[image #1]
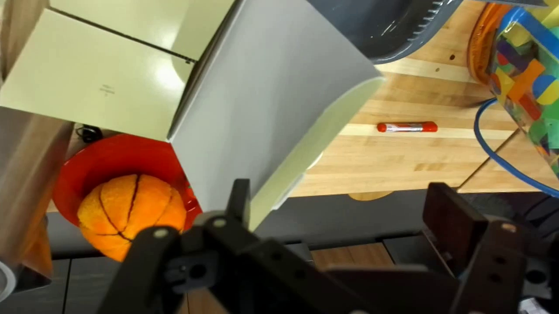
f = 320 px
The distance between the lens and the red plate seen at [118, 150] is 440 millimeters.
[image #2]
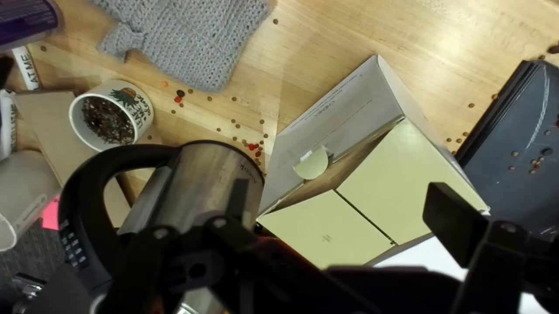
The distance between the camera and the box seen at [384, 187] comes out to 246 millimeters.
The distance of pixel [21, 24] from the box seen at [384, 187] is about 381 millimeters.
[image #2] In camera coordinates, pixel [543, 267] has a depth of 110 millimeters.
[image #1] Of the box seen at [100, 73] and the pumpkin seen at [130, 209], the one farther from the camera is the pumpkin.
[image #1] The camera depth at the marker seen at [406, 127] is 590 millimeters.
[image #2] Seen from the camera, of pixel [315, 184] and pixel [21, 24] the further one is pixel [21, 24].
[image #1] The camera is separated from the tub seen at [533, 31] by 409 millimeters.
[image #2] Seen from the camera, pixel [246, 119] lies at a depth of 408 millimeters.
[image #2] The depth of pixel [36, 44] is 384 millimeters.
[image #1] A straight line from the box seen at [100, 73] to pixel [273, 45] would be 115 millimeters long.
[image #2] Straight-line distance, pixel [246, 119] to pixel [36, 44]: 264 millimeters.
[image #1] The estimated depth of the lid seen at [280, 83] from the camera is 173 millimeters.
